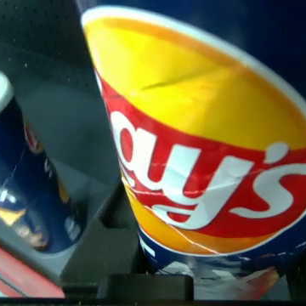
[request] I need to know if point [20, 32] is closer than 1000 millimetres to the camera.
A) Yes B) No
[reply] A
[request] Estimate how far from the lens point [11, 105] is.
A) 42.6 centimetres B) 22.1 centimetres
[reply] B
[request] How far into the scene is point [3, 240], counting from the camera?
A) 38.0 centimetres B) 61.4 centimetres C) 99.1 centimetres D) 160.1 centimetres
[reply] A
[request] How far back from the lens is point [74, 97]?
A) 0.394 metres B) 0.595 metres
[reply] B
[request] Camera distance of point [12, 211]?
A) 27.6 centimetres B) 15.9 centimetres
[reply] A
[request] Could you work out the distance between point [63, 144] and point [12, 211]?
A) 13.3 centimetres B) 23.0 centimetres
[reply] B
